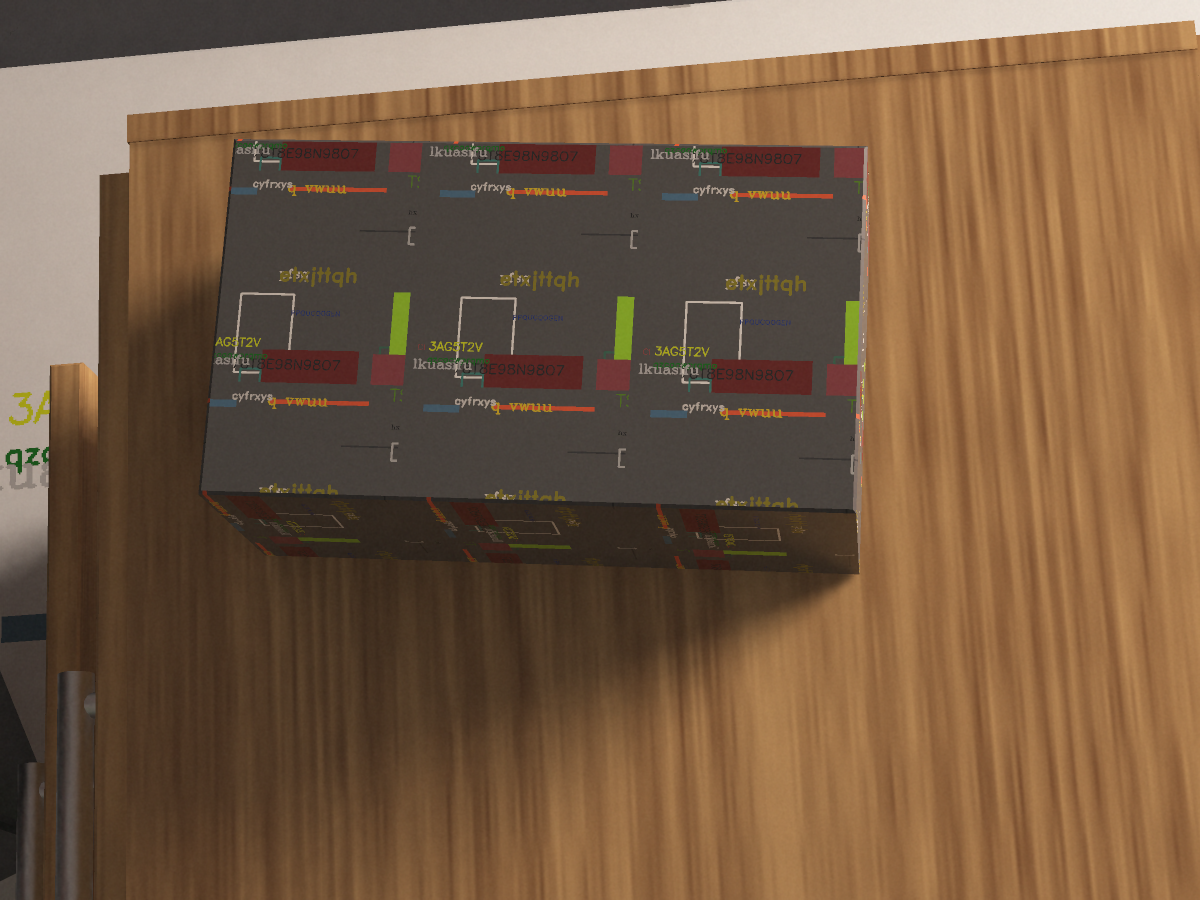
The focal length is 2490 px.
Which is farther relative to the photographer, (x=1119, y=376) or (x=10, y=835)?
(x=10, y=835)

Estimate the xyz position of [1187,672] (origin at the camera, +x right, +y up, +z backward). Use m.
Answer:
(0.148, -0.056, -0.624)

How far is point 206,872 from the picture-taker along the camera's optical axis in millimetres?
639

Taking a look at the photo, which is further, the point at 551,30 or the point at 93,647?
the point at 551,30

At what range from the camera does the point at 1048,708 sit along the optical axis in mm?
626

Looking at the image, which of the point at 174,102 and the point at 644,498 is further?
the point at 174,102

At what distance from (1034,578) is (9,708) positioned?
20.18 inches

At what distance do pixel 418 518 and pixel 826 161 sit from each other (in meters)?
0.131

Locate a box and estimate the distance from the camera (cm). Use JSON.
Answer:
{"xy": [543, 353], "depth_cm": 59.3}

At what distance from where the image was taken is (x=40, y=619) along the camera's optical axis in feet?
3.349

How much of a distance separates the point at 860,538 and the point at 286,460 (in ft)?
0.498

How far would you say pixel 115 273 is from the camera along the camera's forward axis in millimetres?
696

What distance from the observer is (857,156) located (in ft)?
1.960

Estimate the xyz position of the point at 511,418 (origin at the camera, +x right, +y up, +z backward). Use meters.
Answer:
(-0.021, 0.007, -0.590)

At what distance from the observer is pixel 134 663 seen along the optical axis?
0.655m

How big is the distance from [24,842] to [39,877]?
1.4 cm

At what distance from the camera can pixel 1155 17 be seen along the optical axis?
1035 mm

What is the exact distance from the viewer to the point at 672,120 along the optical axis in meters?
0.678
